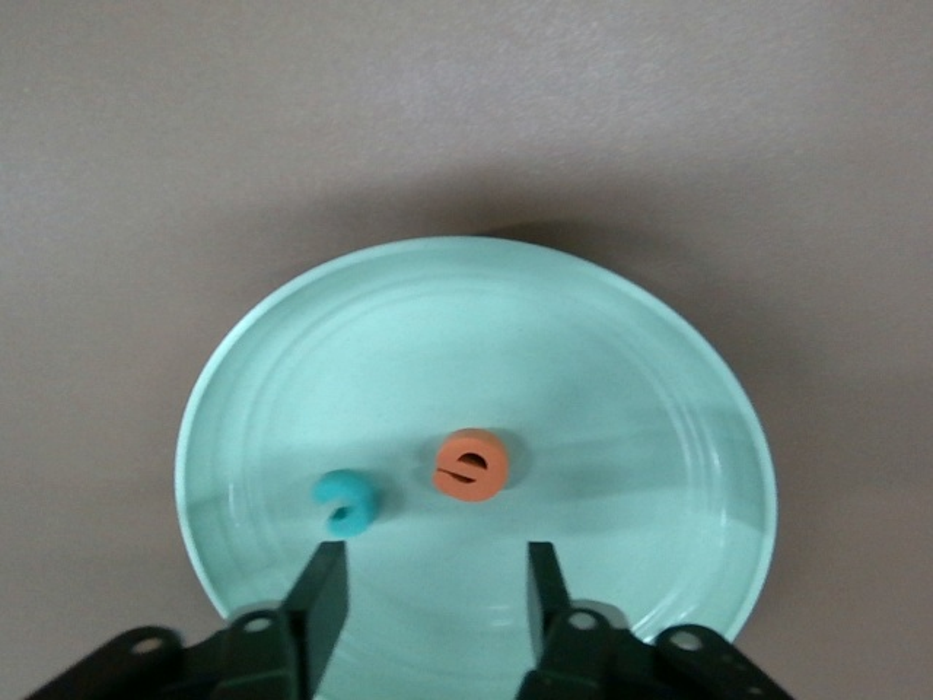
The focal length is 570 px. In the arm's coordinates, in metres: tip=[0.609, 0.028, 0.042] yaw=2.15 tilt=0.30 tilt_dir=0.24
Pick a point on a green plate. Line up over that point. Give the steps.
Green plate: at (397, 346)
Spot straight below the gripper: (450, 500)
Error right in the image ≈ -0.016 m
Error up in the image ≈ 0.055 m
Image right, in the arm's axes = (cos(yaw), sin(yaw)) = (cos(2.15), sin(2.15)) = (-0.547, 0.837)
Image up, in the arm's axes = (-sin(yaw), cos(yaw)) = (-0.837, -0.547)
Move = error right · image right + error up · image up = -0.016 · (-0.547, 0.837) + 0.055 · (-0.837, -0.547) = (-0.037, -0.043) m
New position = tip + move = (0.609, 0.028) + (-0.037, -0.043) = (0.572, -0.015) m
Length of the move = √((-0.037)² + (-0.043)²) = 0.057 m
Already lined up (within 0.02 m)? 0.057 ≥ 0.02, so no
